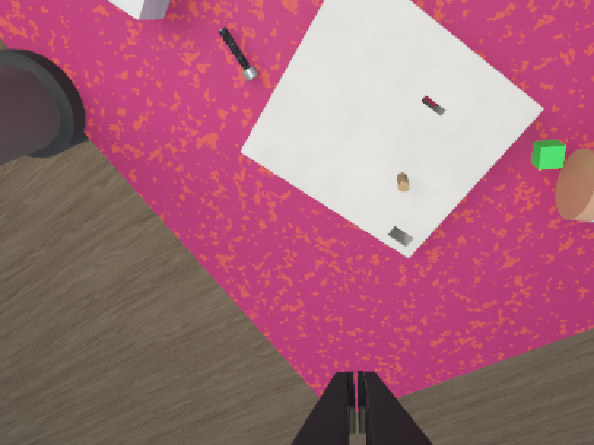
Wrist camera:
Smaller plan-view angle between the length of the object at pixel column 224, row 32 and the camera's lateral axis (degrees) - 56 deg
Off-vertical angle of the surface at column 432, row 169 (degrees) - 90 deg
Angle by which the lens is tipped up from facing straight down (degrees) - 28 deg
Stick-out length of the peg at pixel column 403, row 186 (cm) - 2.1 cm
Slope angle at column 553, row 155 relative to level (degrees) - 1 deg
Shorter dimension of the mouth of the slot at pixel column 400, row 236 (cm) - 1.1 cm
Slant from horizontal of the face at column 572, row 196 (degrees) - 90 deg
